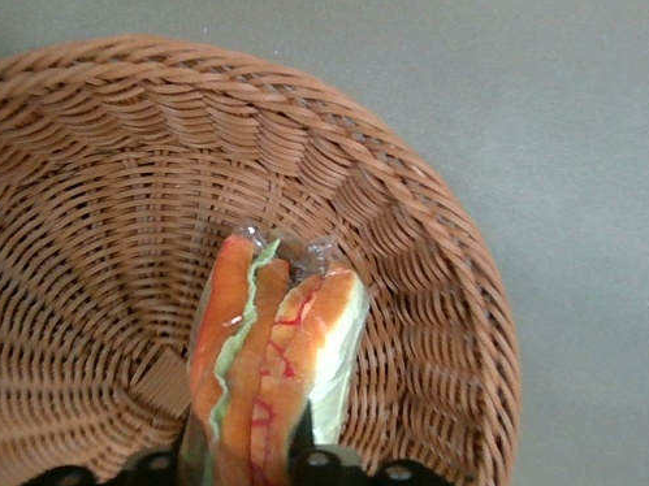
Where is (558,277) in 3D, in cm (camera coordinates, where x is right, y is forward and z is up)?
(11.6, 25.3, -1.7)

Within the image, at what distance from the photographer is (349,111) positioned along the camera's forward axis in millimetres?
175

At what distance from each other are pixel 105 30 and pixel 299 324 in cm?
15.6

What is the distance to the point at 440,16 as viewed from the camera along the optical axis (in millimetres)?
224

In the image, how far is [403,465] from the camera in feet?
0.374

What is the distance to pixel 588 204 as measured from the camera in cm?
24.7

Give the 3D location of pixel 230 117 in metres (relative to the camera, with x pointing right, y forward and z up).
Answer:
(-0.035, 0.187, 0.047)

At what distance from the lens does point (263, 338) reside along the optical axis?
0.499 feet

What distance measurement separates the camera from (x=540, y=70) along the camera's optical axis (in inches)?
9.16

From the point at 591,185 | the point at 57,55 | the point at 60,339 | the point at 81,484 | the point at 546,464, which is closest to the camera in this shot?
the point at 81,484

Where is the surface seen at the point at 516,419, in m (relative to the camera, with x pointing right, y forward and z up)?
(0.077, 0.205, -0.071)

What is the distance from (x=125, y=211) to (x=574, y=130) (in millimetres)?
209

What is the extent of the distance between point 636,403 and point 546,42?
7.57 inches

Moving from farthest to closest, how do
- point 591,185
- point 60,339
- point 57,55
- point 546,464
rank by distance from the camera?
1. point 546,464
2. point 591,185
3. point 60,339
4. point 57,55

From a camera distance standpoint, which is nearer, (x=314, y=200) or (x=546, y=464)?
(x=314, y=200)

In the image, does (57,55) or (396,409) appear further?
(396,409)

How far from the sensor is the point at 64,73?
0.170m

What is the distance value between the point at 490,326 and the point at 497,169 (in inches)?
3.20

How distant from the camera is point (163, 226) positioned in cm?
21.3

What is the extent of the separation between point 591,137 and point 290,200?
148 mm

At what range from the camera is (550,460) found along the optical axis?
272 mm

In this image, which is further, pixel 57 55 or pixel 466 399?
pixel 466 399

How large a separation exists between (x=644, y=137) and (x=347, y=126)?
161 millimetres
